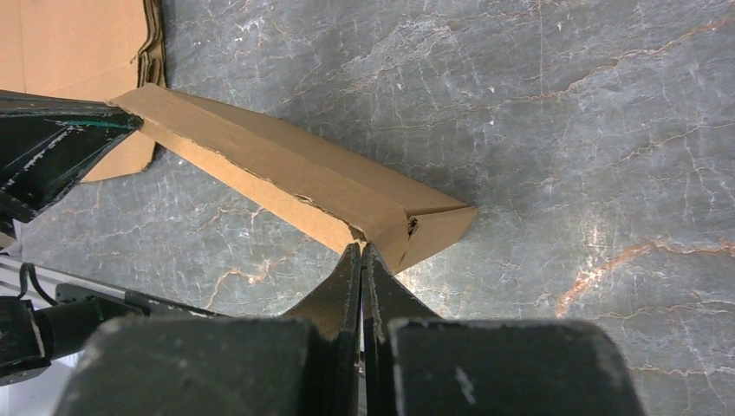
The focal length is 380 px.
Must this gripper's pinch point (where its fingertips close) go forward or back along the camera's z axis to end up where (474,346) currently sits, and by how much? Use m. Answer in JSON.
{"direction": "back", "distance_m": 0.117}

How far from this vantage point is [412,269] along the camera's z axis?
0.995 ft

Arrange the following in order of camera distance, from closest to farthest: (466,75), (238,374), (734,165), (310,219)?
1. (238,374)
2. (310,219)
3. (734,165)
4. (466,75)

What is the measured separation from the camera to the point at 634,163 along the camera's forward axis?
235 mm

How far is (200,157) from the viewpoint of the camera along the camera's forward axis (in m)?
0.200

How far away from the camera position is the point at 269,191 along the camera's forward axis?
0.172 meters

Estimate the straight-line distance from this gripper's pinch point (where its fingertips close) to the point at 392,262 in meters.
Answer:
0.028

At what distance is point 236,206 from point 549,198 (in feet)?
0.949

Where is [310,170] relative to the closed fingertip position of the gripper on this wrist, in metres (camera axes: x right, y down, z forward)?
(-0.025, -0.035, 0.030)

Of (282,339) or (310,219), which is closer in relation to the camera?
(282,339)

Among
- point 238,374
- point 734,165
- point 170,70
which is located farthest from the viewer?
point 170,70

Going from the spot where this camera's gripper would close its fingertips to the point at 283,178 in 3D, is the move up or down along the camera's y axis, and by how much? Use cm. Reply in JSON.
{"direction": "up", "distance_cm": 3.1}

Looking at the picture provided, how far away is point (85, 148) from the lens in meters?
0.223

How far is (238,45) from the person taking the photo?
37.9 centimetres

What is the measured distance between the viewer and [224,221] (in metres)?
0.393

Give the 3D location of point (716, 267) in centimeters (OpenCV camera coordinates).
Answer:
(20.6, 3.4, 21.9)

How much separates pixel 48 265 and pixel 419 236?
0.625 m

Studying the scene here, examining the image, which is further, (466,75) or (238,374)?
(466,75)

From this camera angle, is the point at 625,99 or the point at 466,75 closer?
the point at 625,99

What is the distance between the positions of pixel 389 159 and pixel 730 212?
21.8 centimetres

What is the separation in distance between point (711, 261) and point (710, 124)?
0.265 feet

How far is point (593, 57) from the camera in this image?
244 mm

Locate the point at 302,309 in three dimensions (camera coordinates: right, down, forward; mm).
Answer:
(-14, 22, 83)

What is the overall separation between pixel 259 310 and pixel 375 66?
0.256 m

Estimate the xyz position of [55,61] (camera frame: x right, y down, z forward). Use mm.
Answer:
(-420, -200, 503)

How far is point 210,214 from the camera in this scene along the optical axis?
0.402m

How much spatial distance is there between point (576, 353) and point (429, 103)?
0.917 ft
